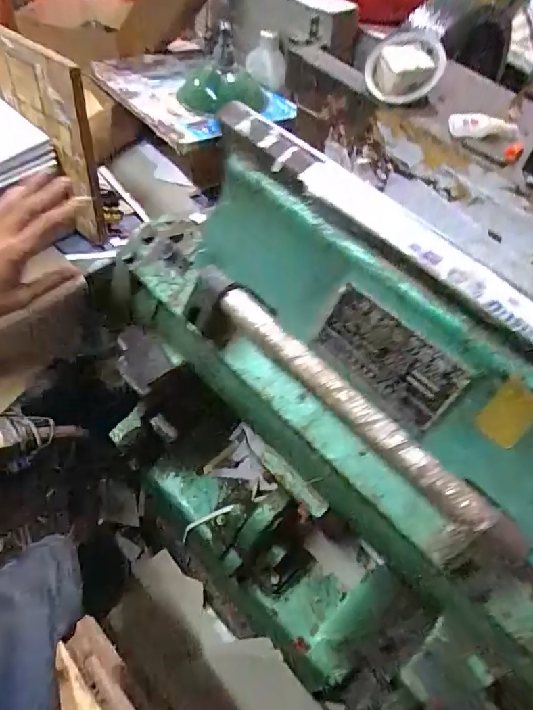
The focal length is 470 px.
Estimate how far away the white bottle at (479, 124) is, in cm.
57.8
